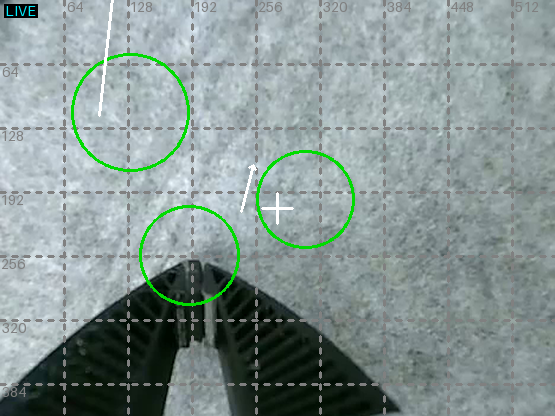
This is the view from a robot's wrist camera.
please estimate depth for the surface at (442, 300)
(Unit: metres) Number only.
0.131
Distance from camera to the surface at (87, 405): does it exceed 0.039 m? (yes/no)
yes
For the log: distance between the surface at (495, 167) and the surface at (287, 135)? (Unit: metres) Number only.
0.047
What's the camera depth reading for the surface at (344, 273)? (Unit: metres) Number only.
0.129
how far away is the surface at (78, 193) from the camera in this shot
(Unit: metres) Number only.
0.122
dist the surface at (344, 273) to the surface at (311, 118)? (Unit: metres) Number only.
0.037
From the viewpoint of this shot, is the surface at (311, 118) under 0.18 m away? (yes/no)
yes
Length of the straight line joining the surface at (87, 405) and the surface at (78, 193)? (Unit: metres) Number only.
0.055
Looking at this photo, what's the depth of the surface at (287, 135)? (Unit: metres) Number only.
0.122
